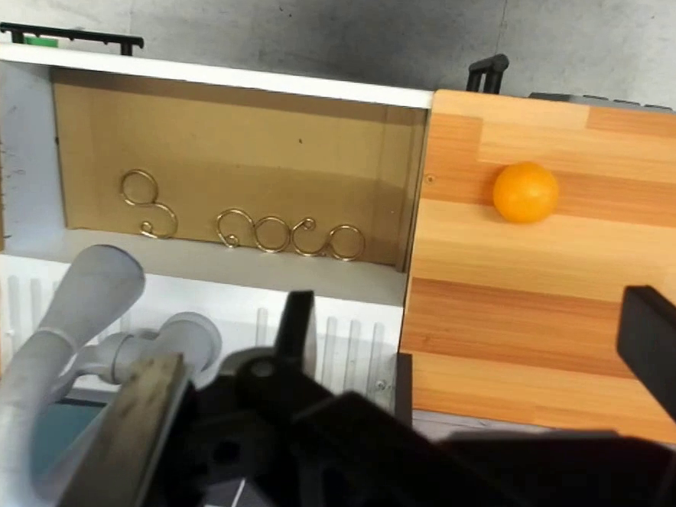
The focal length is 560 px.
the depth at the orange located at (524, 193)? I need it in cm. The camera is separated from the orange located at (524, 193) by 40.1cm.
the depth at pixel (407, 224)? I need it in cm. The camera is separated from pixel (407, 224) by 50.1cm.
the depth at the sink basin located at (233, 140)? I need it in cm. The camera is separated from the sink basin located at (233, 140) by 51.4cm.
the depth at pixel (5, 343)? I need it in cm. The camera is separated from pixel (5, 343) by 52.6cm.
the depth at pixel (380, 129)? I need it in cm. The camera is separated from pixel (380, 129) by 48.9cm.
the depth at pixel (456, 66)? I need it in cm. The camera is separated from pixel (456, 66) by 101.1cm.
